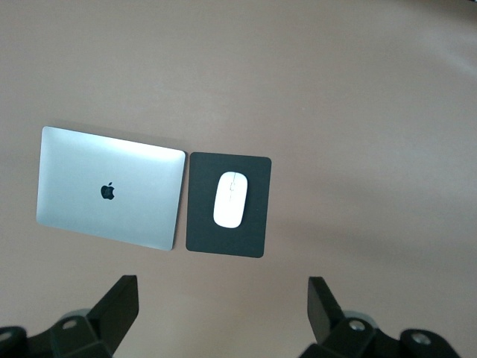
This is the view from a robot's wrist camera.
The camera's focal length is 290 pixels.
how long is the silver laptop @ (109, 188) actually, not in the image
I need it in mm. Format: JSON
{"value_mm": 303}
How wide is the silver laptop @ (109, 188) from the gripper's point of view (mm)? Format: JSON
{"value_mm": 209}
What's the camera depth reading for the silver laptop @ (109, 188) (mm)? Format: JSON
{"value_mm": 591}
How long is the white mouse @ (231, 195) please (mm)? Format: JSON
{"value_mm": 111}
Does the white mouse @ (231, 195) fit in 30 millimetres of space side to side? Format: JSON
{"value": false}
